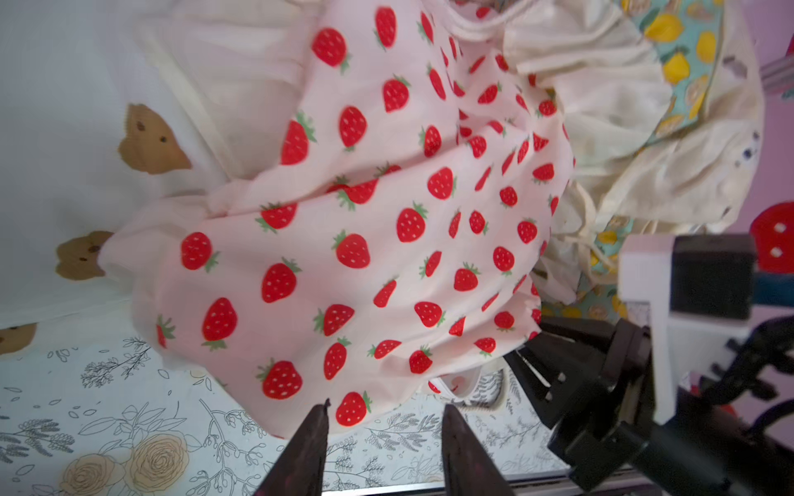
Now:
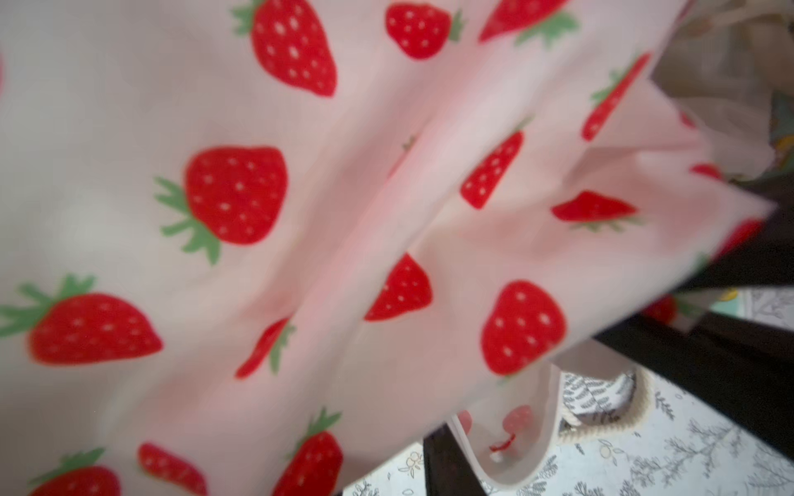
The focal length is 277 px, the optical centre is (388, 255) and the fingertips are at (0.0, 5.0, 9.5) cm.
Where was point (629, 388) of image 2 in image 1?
[496, 393]
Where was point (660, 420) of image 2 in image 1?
[505, 413]
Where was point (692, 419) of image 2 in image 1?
[520, 416]
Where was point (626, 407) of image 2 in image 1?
[492, 402]
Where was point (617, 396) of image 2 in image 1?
[490, 396]
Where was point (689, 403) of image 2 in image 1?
[521, 408]
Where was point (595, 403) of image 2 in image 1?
[479, 397]
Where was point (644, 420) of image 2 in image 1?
[499, 410]
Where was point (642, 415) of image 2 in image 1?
[498, 407]
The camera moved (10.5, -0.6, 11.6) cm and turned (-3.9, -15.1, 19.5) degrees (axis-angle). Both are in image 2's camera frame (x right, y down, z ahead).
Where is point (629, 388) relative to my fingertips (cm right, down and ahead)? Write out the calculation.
Match in image 1: (496, 393)
Lens distortion: small, but non-square pixels can throw off triangulation
Estimated depth: about 18.5 cm
Right of the camera: about 16.2 cm
Down from the camera: about 8.3 cm
From the fingertips = (right, down, depth) - fingertips = (16.2, 8.3, 18.5) - (0.0, 5.0, 9.5) = (16.2, 3.3, 9.0) cm
Between the fingers? no
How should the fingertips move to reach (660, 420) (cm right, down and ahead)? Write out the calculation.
Match in image 1: (505, 413)
Lens distortion: small, but non-square pixels can throw off triangulation
Estimated depth: about 18.5 cm
Right of the camera: about 18.3 cm
Down from the camera: about 10.3 cm
From the fingertips = (right, down, depth) - fingertips = (18.3, 10.3, 18.5) - (0.0, 5.0, 9.5) = (18.3, 5.3, 9.0) cm
Between the fingers? no
